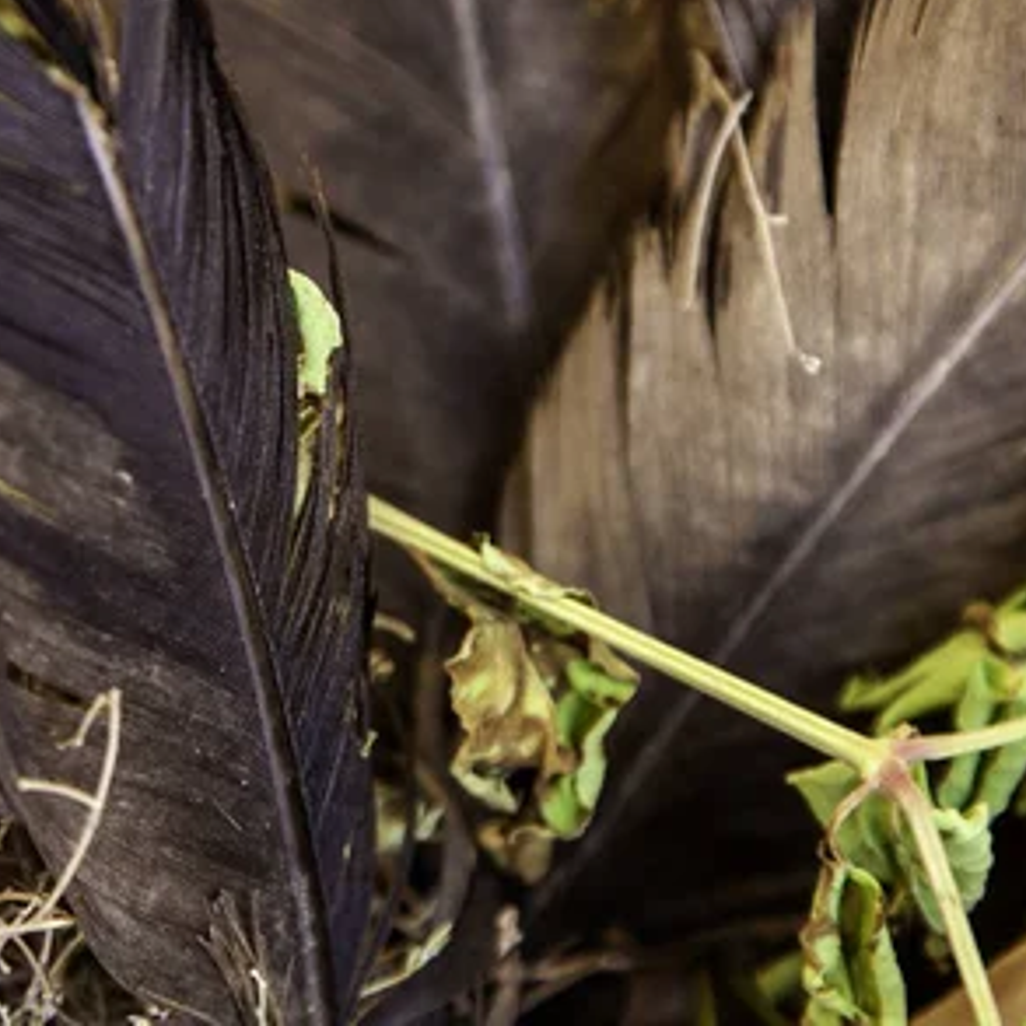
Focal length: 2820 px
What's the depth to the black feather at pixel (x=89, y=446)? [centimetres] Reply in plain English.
I'd say 25.9 cm.

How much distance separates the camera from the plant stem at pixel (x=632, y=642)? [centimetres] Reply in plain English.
About 27.3 cm.

